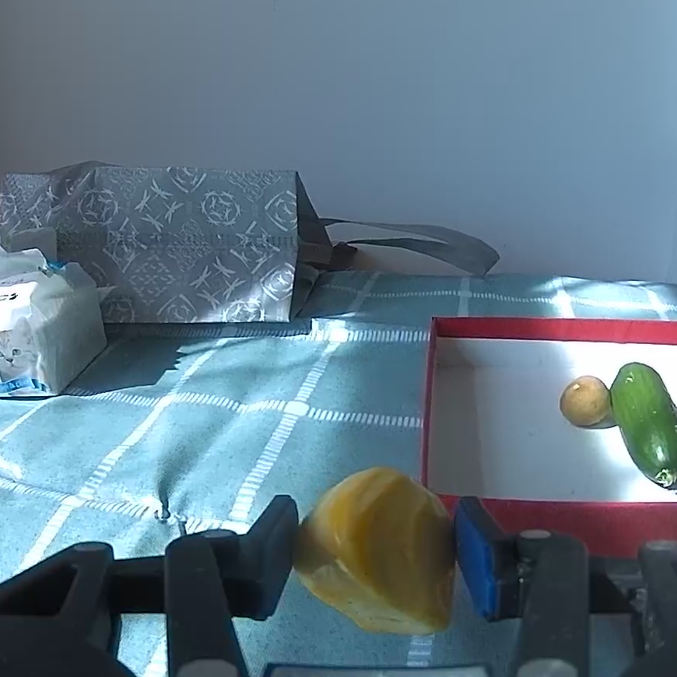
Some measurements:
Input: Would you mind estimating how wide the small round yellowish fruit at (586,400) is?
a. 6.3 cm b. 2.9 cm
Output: b.
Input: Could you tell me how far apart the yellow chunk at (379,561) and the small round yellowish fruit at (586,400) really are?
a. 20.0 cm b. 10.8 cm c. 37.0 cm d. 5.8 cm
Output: a.
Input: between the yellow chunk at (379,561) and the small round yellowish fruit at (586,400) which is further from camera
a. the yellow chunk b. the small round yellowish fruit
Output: b.
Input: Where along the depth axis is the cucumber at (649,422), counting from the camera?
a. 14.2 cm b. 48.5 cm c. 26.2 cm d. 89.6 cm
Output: c.
